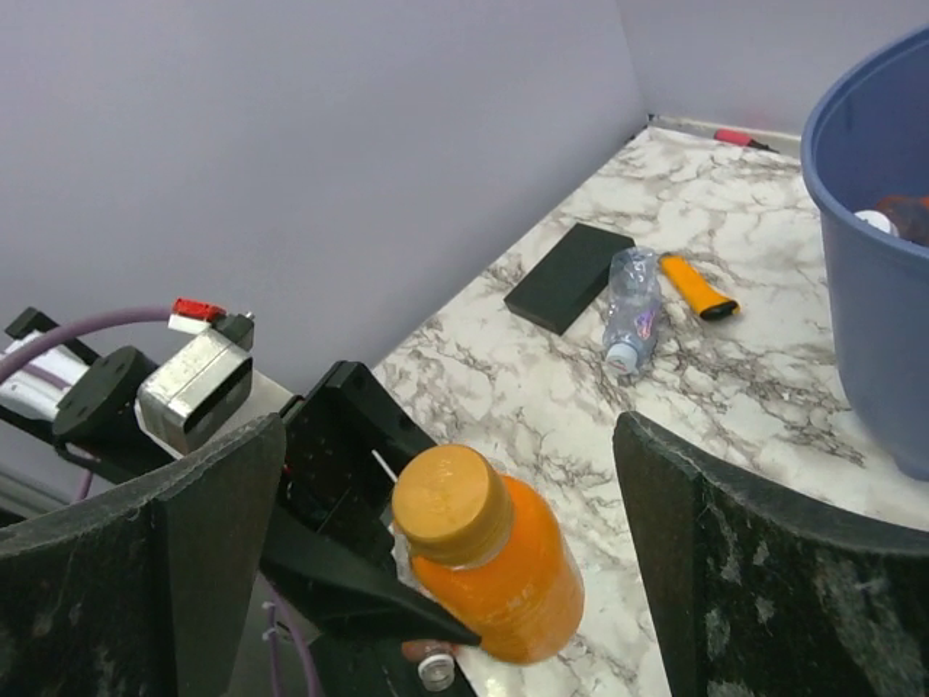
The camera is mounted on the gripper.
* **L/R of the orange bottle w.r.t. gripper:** Right
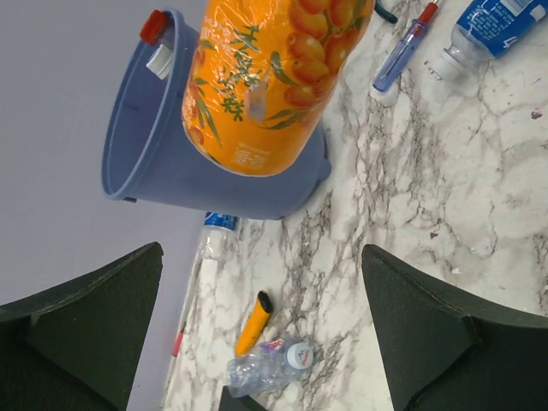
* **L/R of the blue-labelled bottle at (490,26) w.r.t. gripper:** Right
